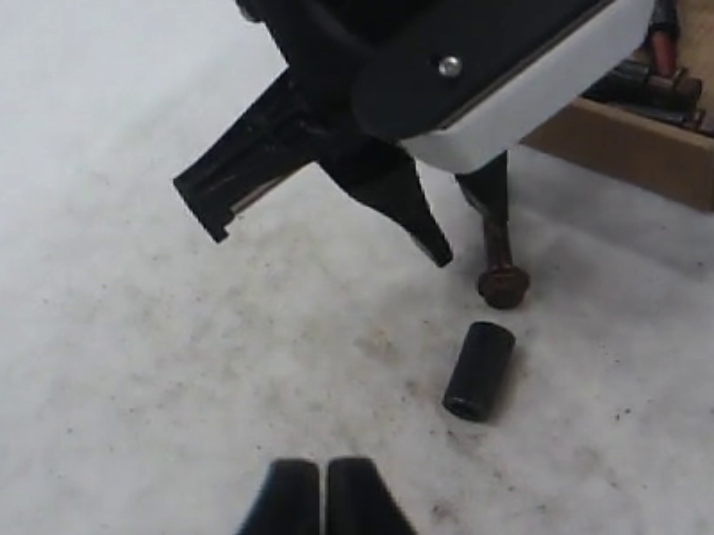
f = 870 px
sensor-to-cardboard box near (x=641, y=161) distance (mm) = 351
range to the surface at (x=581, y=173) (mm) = 379
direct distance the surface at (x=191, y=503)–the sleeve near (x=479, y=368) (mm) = 122
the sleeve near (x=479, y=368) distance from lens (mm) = 322
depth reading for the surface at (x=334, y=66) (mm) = 254
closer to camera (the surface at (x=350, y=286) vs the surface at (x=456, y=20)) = surface at (x=456, y=20)
